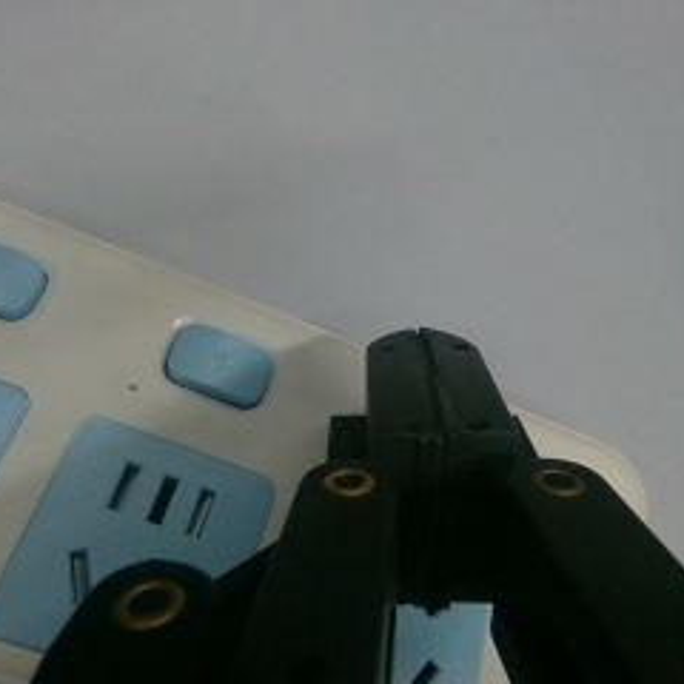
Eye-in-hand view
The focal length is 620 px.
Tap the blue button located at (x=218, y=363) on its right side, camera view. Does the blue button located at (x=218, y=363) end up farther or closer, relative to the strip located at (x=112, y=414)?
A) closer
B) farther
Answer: A)
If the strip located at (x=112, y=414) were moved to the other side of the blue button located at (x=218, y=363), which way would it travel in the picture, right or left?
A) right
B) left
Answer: A)
